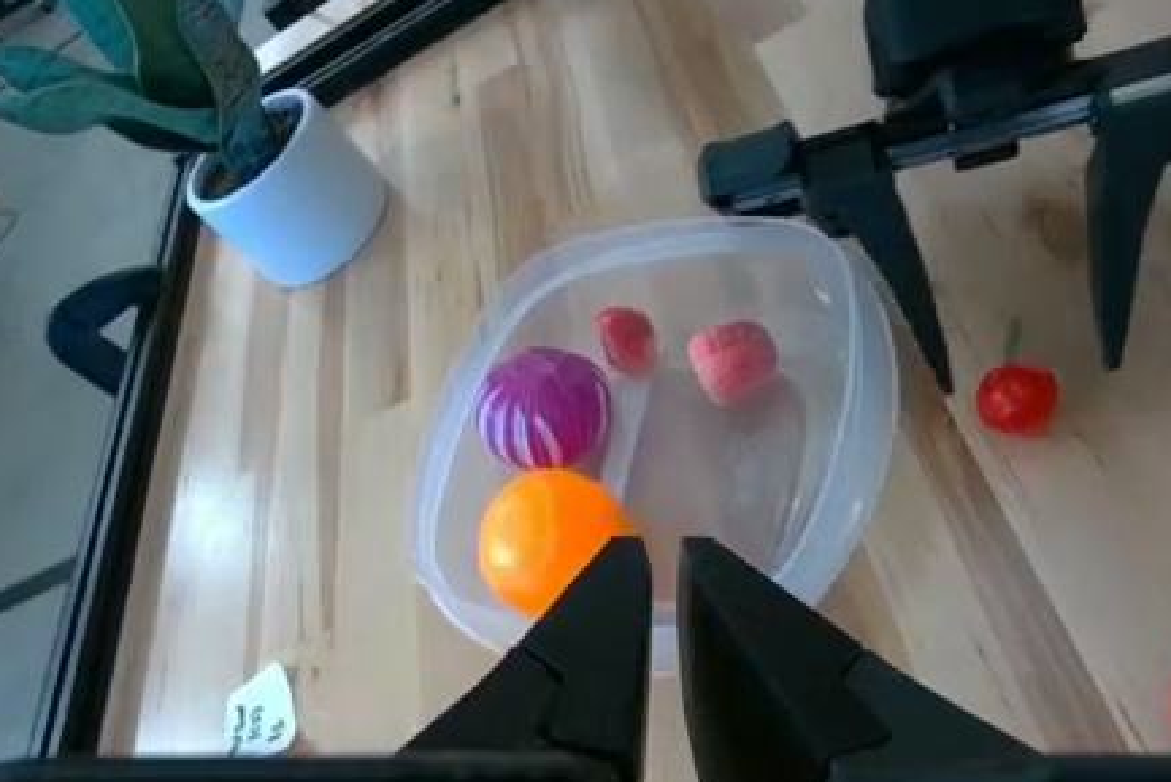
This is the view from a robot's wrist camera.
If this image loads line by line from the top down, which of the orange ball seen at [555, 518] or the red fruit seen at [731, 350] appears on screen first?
the red fruit
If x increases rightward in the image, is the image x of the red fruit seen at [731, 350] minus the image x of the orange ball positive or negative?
positive
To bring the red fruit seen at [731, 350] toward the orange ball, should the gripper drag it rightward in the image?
no
